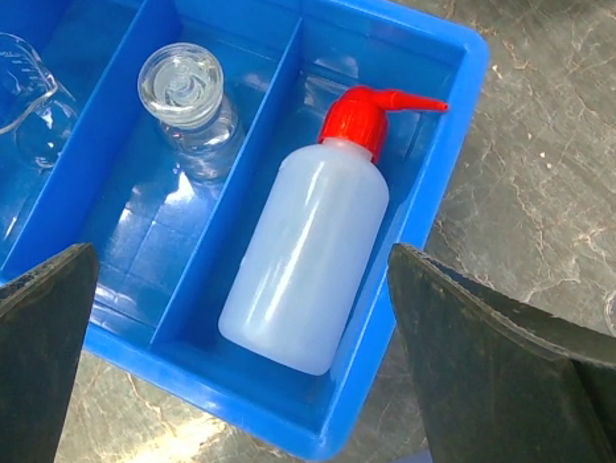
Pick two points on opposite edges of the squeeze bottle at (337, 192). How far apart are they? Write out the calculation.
Physical span ≈ 14.4 cm
Edges: (264, 356), (384, 90)
Apparent span = √((384 − 264)² + (356 − 90)²) = 292 px
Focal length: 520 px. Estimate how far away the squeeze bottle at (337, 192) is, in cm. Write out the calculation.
Distance from the camera = focal length × physical span / apparent span = 520 × 14.4 / 292 = 25.6 cm
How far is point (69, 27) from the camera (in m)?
0.342
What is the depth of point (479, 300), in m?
0.099
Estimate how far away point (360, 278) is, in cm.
25.1
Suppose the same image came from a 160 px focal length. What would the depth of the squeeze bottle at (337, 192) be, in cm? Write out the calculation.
Distance from the camera = focal length × physical span / apparent span = 160 × 14.4 / 292 = 7.9 cm
